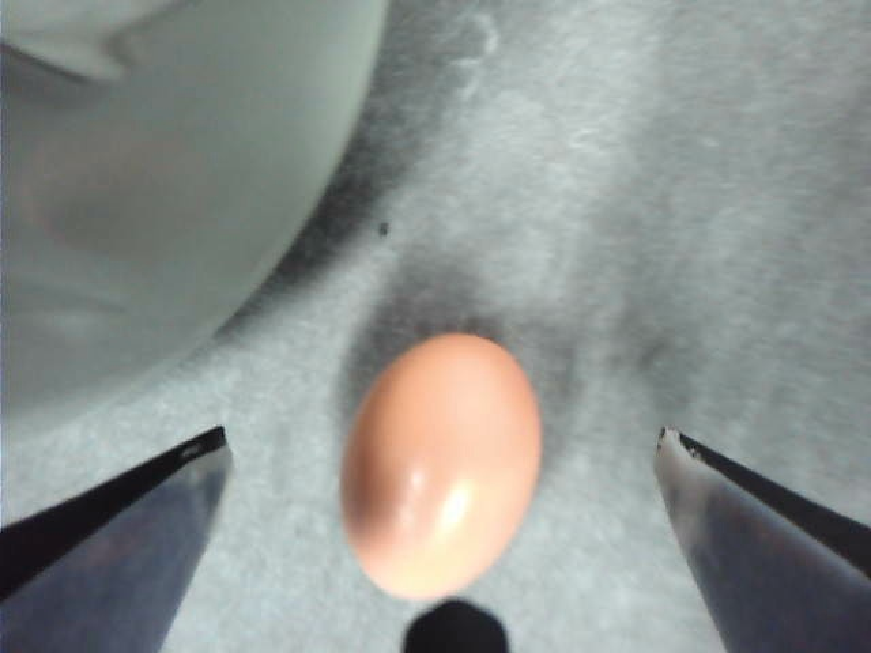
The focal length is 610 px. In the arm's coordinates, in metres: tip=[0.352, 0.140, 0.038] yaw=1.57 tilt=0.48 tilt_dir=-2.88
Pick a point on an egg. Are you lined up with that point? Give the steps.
Egg: at (438, 464)
Where the gripper would land: (445, 442)
Gap right in the image ~ 0.000 m
Gap up in the image ~ -0.004 m
Image right, in the arm's axes = (cos(yaw), sin(yaw)) = (cos(1.57), sin(1.57)) = (0.001, 1.000)
Image up, in the arm's axes = (-sin(yaw), cos(yaw)) = (-1.000, 0.001)
Move = gap right * image right + gap up * image up = 0.000 * (0.001, 1.000) + (-0.004) * (-1.000, 0.001) = (0.004, 0.000) m
New position = tip + move = (0.352, 0.140) + (0.004, 0.000) = (0.356, 0.140) m
Distance to move = sqrt(0.004**2 + 0.000**2) = 0.004 m
Lined up (within 0.02 m)? 0.004 < 0.02, so yes
